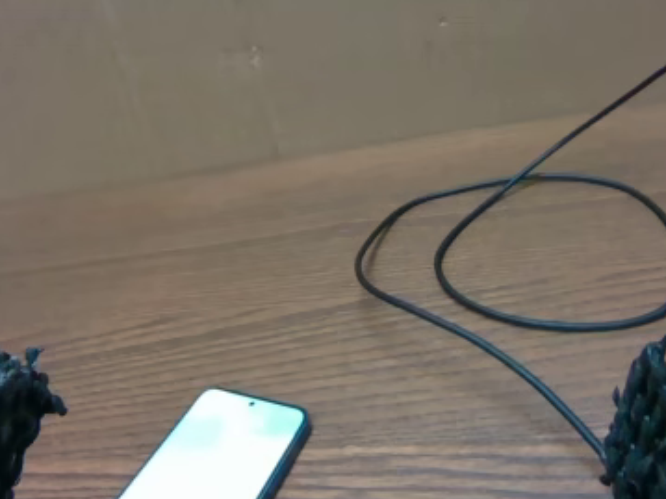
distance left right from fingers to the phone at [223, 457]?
left 5.8 cm
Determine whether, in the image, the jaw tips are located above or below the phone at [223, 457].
above
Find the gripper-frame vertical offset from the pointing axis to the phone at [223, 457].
down 19.8 cm
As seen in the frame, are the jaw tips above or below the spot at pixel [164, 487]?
above
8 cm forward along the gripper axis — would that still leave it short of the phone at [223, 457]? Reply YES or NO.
YES
